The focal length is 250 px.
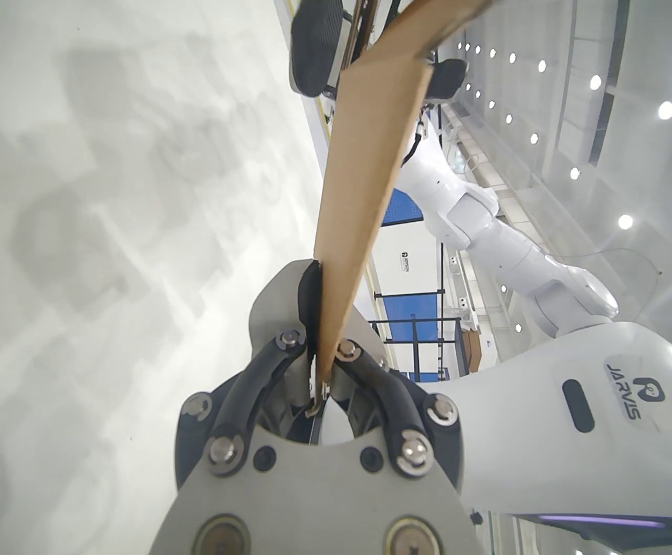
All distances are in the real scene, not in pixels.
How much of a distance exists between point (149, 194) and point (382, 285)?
158.16 inches

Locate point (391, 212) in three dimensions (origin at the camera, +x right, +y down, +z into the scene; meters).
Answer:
(0.914, -0.900, 3.250)

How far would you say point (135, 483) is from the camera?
0.550 feet

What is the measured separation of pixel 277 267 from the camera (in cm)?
40.1

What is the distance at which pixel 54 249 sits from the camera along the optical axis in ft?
0.453

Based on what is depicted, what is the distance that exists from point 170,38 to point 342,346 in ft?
1.058

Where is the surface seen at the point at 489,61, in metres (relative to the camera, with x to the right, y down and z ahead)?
(3.454, -4.530, 4.758)

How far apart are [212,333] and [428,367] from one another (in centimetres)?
436.9

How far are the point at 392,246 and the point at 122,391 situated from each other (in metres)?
3.715

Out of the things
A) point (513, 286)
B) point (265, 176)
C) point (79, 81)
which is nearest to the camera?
point (79, 81)

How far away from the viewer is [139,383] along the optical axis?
0.182 metres

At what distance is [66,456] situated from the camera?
131 mm

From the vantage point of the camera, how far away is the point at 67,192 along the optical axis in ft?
0.478

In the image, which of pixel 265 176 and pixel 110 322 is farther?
pixel 265 176

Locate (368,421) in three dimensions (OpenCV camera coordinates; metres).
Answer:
(0.015, 0.044, 0.079)

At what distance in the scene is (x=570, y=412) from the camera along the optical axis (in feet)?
0.985

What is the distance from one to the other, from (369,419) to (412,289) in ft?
13.472

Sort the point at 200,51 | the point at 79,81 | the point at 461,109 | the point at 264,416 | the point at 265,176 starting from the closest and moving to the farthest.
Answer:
the point at 264,416 < the point at 79,81 < the point at 200,51 < the point at 265,176 < the point at 461,109

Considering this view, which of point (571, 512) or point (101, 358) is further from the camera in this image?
point (571, 512)

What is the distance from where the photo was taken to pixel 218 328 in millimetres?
267

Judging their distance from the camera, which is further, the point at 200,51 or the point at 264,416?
the point at 200,51

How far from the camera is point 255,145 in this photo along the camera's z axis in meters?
0.357

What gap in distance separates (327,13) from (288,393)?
208 millimetres
